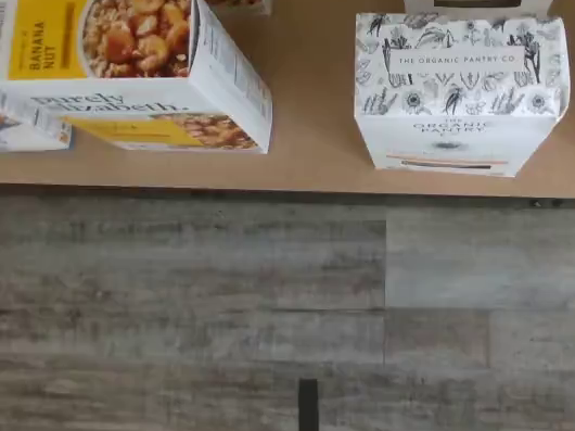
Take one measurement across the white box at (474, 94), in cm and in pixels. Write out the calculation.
Physical size ≈ 12.1 cm
Opposite edges: (356, 89), (567, 99)
Size in the image = √((567 - 356)² + (99 - 89)²) = 211 px
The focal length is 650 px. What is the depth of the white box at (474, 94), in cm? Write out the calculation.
Distance = focal length · physical size / size in the image = 650 · 12.1 / 211 = 37.3 cm
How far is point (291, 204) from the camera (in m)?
0.644
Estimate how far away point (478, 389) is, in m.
0.601
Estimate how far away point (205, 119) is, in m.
0.461
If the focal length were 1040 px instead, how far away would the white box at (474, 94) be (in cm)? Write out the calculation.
Distance = focal length · physical size / size in the image = 1040 · 12.1 / 211 = 59.6 cm
